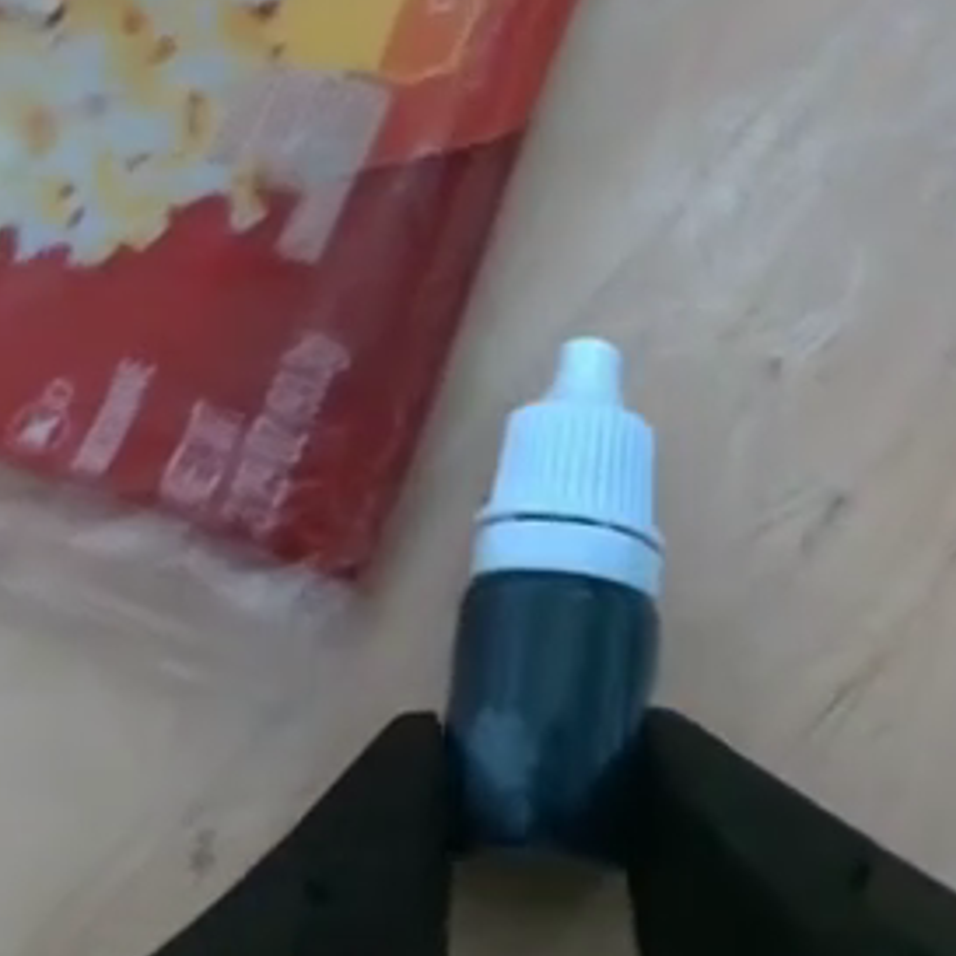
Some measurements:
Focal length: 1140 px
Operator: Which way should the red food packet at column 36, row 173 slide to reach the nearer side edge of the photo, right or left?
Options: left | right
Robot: left
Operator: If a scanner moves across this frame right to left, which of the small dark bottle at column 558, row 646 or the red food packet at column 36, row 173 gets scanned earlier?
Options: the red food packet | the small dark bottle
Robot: the small dark bottle
